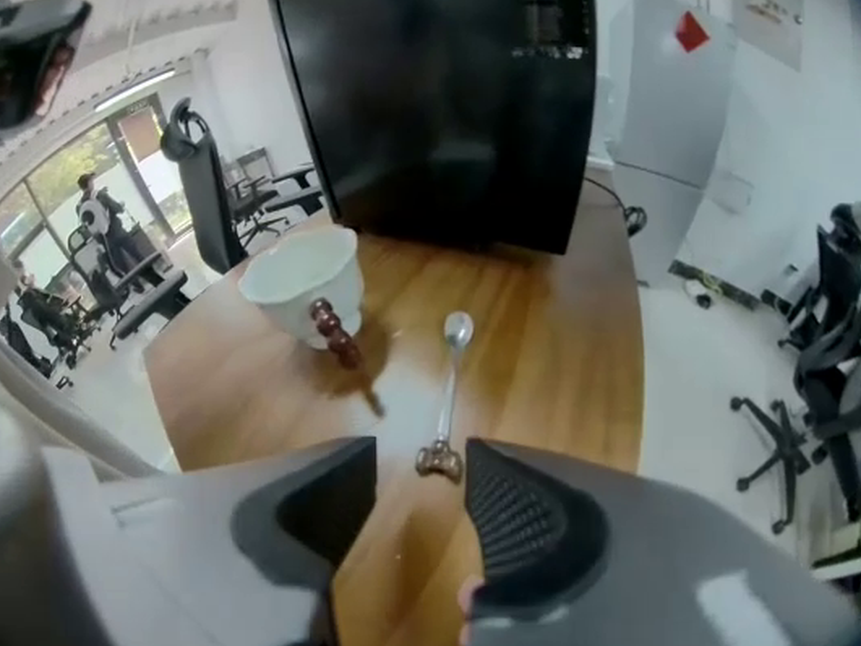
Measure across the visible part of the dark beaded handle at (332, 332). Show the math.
True span: about 4.9 cm
Opposite edges: (315, 306), (356, 368)
Apparent span = sqrt((356 - 315)^2 + (368 - 306)^2) = 74 px
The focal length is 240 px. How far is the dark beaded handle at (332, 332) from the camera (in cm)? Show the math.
Distance from the camera = focal length * true span / apparent span = 240 * 4.9 / 74 = 15.9 cm
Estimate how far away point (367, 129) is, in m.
0.242
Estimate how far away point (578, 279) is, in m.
0.245
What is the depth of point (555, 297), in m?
0.230
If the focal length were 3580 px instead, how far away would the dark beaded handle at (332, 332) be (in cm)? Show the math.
Distance from the camera = focal length * true span / apparent span = 3580 * 4.9 / 74 = 237.1 cm
